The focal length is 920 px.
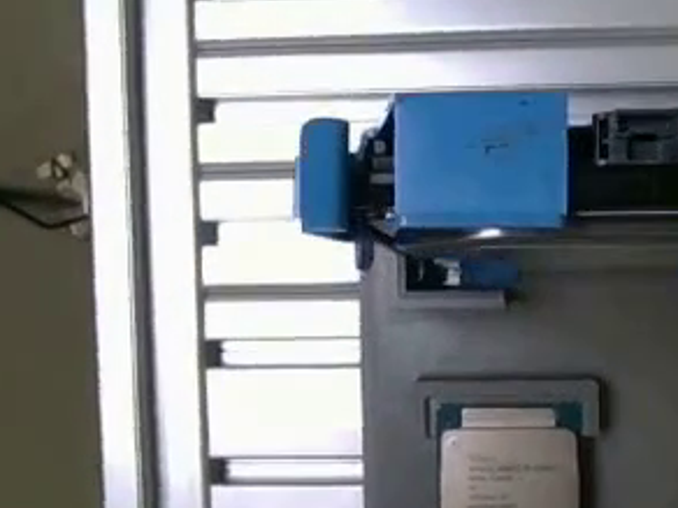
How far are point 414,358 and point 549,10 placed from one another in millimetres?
117

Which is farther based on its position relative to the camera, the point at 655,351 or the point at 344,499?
the point at 344,499

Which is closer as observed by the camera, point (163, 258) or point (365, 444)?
point (365, 444)

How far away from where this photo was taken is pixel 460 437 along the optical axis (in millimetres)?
268

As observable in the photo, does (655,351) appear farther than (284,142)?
No

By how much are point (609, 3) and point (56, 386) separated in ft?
3.412

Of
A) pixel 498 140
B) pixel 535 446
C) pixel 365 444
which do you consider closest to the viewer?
pixel 498 140

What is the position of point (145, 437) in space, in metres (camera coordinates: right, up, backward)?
(-0.063, -0.061, -0.309)

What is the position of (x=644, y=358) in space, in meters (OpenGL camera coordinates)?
(0.094, -0.032, -0.270)

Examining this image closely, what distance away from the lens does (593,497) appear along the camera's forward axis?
27.3cm

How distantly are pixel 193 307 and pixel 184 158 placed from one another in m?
0.048

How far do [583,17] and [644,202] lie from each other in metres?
0.169

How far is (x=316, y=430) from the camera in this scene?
29.8cm

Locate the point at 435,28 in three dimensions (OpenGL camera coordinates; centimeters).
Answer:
(3.1, 7.1, -29.4)

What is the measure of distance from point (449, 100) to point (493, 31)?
0.545ft

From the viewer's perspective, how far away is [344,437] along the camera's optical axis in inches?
11.64

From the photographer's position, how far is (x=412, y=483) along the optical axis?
28.2 centimetres

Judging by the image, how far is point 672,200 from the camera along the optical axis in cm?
13.1

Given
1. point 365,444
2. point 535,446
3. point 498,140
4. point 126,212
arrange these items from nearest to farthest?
point 498,140, point 535,446, point 365,444, point 126,212

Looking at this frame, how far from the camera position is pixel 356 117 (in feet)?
0.982

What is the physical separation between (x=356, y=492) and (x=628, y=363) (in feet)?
0.318

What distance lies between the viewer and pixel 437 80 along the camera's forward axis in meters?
0.294

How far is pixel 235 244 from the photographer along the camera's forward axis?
0.307 m
